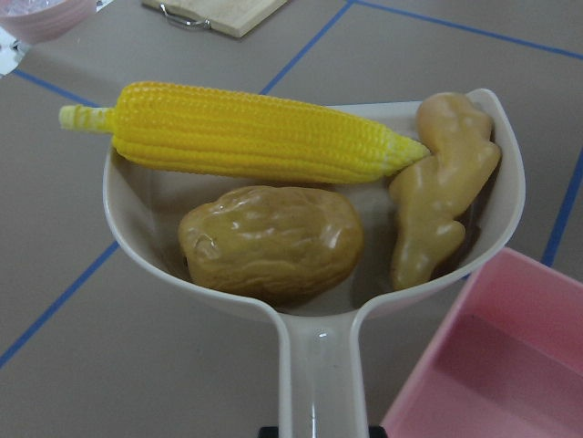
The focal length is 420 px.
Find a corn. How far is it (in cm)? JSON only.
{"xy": [167, 127], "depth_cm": 20.3}
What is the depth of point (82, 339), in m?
0.40
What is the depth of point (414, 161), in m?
0.23
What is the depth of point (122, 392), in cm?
37.4
